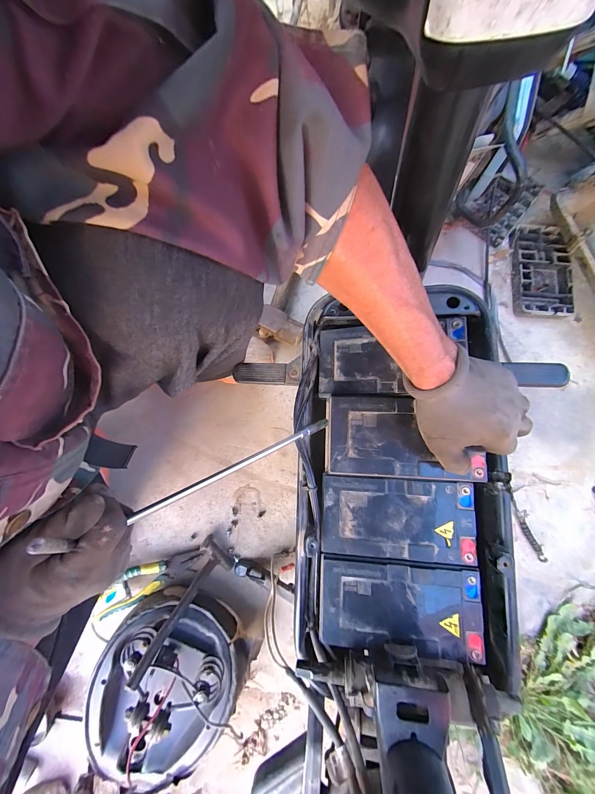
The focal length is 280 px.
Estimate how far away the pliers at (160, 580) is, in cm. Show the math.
Opposite edges: (94, 618), (201, 549)
True span across the line of sight ~ 23.4 cm
Span in pixels = sqrt((201 - 94)**2 + (618 - 549)**2) = 127 px
Depth = focal length * true span / span in pixels = 280 * 23.4 / 127 = 51.6 cm
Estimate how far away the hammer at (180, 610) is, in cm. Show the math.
Opposite edges: (214, 540), (134, 690)
True span across the line of sight ~ 29.0 cm
Span in pixels = sqrt((214 - 134)**2 + (690 - 540)**2) = 170 px
Depth = focal length * true span / span in pixels = 280 * 29.0 / 170 = 47.8 cm
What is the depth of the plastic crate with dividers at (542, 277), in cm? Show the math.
Opposite edges: (539, 225), (544, 316)
True span across the line of sight ~ 20.7 cm
Span in pixels = sqrt((544 - 539)**2 + (316 - 225)**2) = 91 px
Depth = focal length * true span / span in pixels = 280 * 20.7 / 91 = 63.7 cm
